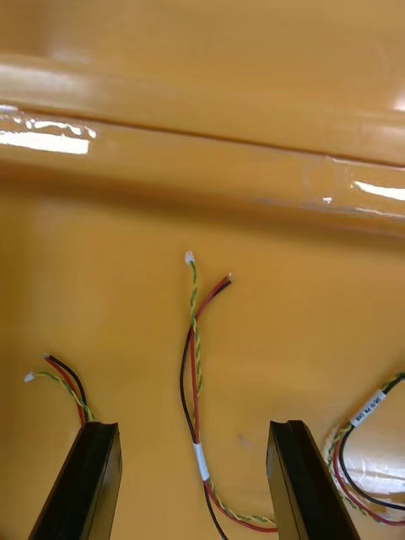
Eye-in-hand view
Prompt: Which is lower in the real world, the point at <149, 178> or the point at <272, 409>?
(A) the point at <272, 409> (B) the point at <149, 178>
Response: (A)

